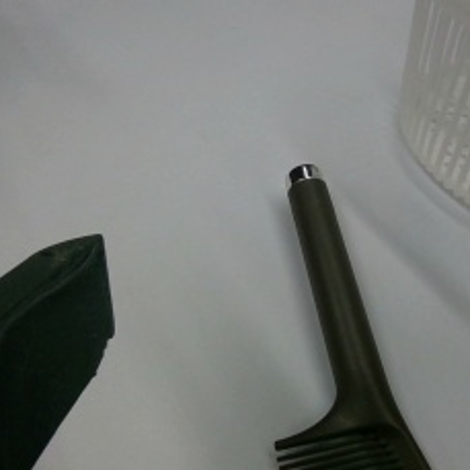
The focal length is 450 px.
Q1. Should someone behind the camera, looking the same way, grab the handle with their right or left hand to avoid reaching across their body?
A1. Right.

Q2. In top-left-origin pixel coordinates, is the y of the dark comb minus the y of the handle positive or negative?
A2. Positive.

Q3. If paint floods the photo upward from the bottom, does the handle stay clear of it longer than the dark comb?
A3. Yes.

